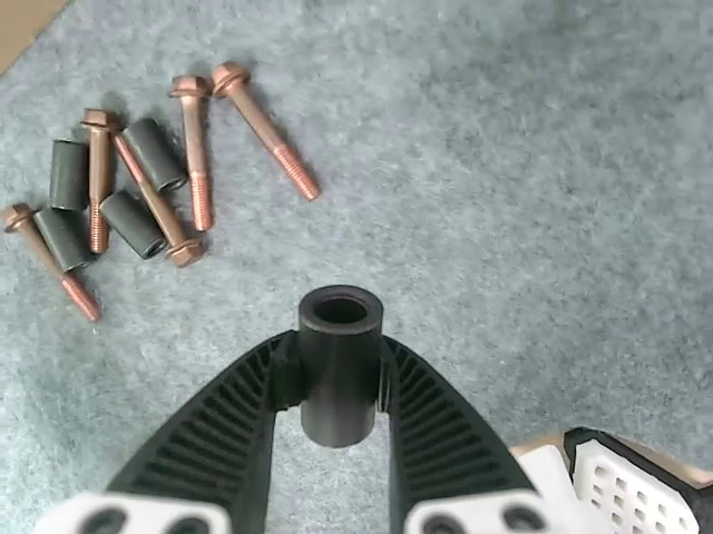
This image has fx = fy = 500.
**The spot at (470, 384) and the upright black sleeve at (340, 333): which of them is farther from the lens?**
The spot at (470, 384)

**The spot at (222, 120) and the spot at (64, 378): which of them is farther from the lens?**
The spot at (64, 378)

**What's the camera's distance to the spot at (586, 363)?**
About 24.1 cm

